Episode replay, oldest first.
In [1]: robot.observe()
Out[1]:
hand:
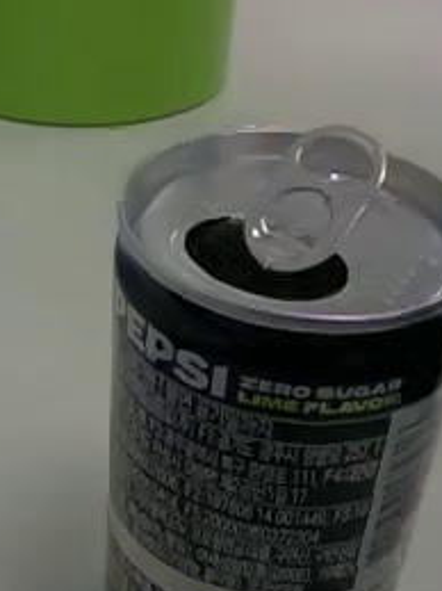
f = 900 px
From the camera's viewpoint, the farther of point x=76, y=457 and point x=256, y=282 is point x=76, y=457.
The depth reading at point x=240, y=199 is 13 centimetres.
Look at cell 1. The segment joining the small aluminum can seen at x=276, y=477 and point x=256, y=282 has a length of 3 centimetres.
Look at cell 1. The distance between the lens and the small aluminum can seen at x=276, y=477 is 12 centimetres.
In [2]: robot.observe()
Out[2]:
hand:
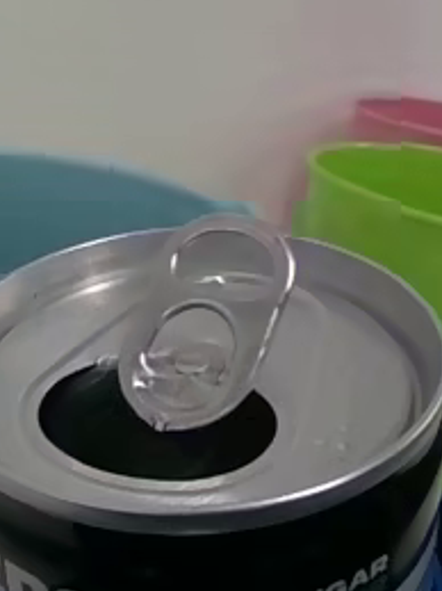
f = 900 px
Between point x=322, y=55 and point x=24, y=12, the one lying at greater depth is point x=322, y=55.
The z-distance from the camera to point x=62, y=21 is 51 centimetres.
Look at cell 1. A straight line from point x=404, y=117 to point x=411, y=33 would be 13 centimetres long.
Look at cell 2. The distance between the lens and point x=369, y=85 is 70 centimetres.
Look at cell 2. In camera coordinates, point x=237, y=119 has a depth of 63 centimetres.
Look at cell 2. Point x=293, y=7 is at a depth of 62 centimetres.
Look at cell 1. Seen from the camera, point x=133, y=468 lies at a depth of 14 centimetres.
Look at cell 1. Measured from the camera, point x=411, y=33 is 52 centimetres away.
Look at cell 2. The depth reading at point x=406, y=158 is 51 centimetres.
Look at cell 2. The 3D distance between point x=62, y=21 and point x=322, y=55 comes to 22 centimetres.
